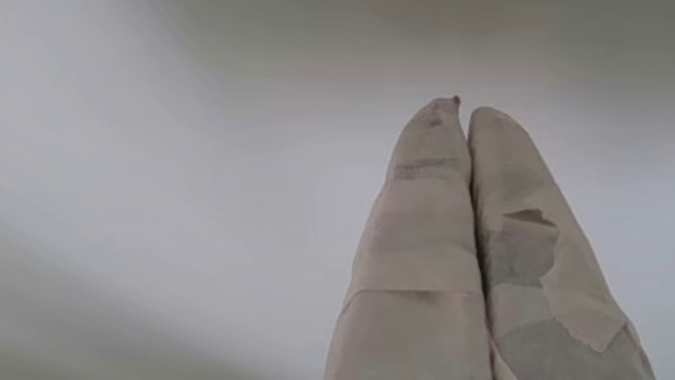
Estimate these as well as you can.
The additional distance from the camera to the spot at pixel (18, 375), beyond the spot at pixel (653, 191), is 20 cm.
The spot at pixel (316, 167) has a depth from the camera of 22 cm.
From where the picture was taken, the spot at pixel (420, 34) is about 17 cm away.
